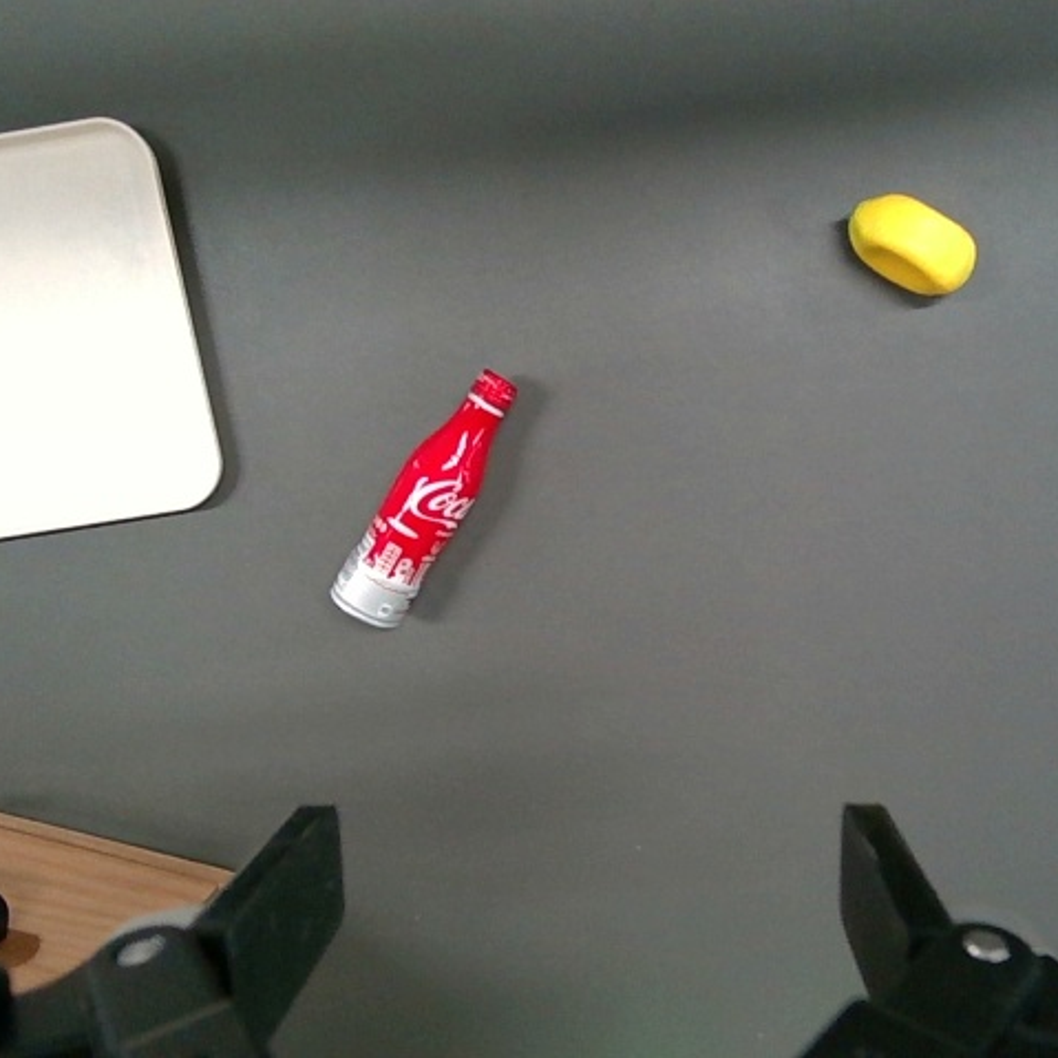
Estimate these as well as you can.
1. Is the bottle at (431, 495) more than 130 mm wide, edge to edge?
Options: Yes | No
No
2. Estimate the actual length of the bottle at (431, 495).
Options: 192 mm | 371 mm
192 mm
3. Tell me how far into the scene the bottle at (431, 495) sits, measured from the camera.
Options: 567 mm | 966 mm | 1647 mm | 2807 mm
567 mm
